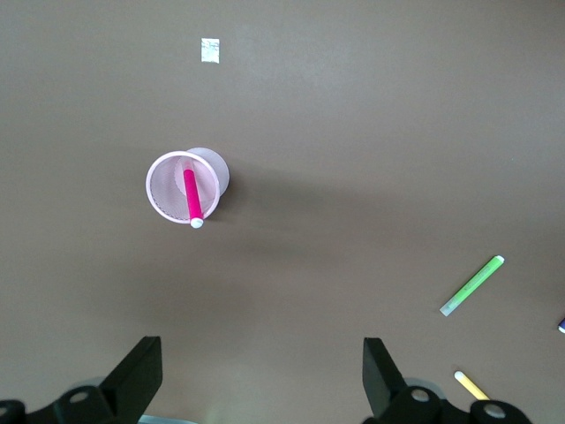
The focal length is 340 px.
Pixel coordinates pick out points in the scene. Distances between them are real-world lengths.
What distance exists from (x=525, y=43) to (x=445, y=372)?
1.770ft

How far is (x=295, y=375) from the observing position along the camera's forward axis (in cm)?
61.2

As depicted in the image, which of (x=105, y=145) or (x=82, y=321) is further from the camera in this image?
(x=82, y=321)

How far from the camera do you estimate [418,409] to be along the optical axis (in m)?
0.097

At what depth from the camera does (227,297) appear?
56.6cm

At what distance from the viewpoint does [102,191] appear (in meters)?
0.513

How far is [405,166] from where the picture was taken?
507mm

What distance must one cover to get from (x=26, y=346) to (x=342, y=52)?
2.312 feet

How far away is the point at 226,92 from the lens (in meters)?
0.475

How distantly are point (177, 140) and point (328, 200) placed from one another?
0.239 meters

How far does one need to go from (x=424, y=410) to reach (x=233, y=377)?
582 millimetres

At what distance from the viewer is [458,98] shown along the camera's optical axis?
0.481 m

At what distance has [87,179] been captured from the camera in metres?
0.508

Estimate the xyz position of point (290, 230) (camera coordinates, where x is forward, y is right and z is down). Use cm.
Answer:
(53.4, 0.9, 2.2)

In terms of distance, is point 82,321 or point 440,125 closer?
point 440,125

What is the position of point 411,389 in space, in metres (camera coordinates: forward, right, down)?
(0.109, 0.040, 0.055)

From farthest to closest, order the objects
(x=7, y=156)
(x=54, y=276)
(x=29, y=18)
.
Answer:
(x=54, y=276), (x=7, y=156), (x=29, y=18)

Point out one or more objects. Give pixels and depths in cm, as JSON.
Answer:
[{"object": "cup", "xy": [217, 174], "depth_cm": 44.4}, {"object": "marker", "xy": [192, 197], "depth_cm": 43.4}]
